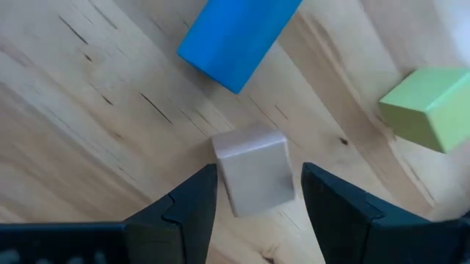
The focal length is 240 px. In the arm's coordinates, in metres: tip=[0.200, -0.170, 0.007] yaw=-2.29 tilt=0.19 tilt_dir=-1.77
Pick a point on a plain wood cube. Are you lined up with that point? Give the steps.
Plain wood cube: at (253, 172)
Going straight down, the gripper lands at: (263, 173)
Error right in the image ≈ -0.007 m
Error up in the image ≈ 0.005 m
Image right, in the arm's axes = (cos(yaw), sin(yaw)) = (cos(-2.29), sin(-2.29)) = (-0.659, -0.752)
Image up, in the arm's axes = (-sin(yaw), cos(yaw)) = (0.752, -0.659)
Move = error right · image right + error up · image up = -0.007 · (-0.659, -0.752) + 0.005 · (0.752, -0.659) = (0.008, 0.002) m
Goal = tip + move = (0.200, -0.170) + (0.008, 0.002) = (0.208, -0.168) m
Distance to move = √(0.008² + 0.002²) = 0.008 m
Lined up (within 0.02 m)? 0.008 < 0.02, so yes
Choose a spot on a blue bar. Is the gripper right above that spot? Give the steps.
Blue bar: at (239, 33)
Going straight down, the gripper lands at: (263, 173)
Error right in the image ≈ -0.012 m
Error up in the image ≈ 0.058 m
Image right, in the arm's axes = (cos(yaw), sin(yaw)) = (cos(-2.29), sin(-2.29)) = (-0.659, -0.752)
Image up, in the arm's axes = (-sin(yaw), cos(yaw)) = (0.752, -0.659)
Move = error right · image right + error up · image up = -0.012 · (-0.659, -0.752) + 0.058 · (0.752, -0.659) = (0.052, -0.029) m
Goal = tip + move = (0.200, -0.170) + (0.052, -0.029) = (0.252, -0.199) m
Distance to move = √(0.052² + (-0.029)²) = 0.060 m
Lined up (within 0.02 m)? 0.060 ≥ 0.02, so no
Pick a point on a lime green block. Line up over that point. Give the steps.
Lime green block: at (429, 106)
Going straight down, the gripper lands at: (263, 173)
Error right in the image ≈ 0.077 m
Error up in the image ≈ 0.029 m
Image right, in the arm's axes = (cos(yaw), sin(yaw)) = (cos(-2.29), sin(-2.29)) = (-0.659, -0.752)
Image up, in the arm's axes = (-sin(yaw), cos(yaw)) = (0.752, -0.659)
Move = error right · image right + error up · image up = 0.077 · (-0.659, -0.752) + 0.029 · (0.752, -0.659) = (-0.029, -0.077) m
Goal = tip + move = (0.200, -0.170) + (-0.029, -0.077) = (0.171, -0.247) m
Distance to move = √((-0.029)² + (-0.077)²) = 0.082 m
Lined up before the move (within 0.02 m)? 0.082 ≥ 0.02, so no
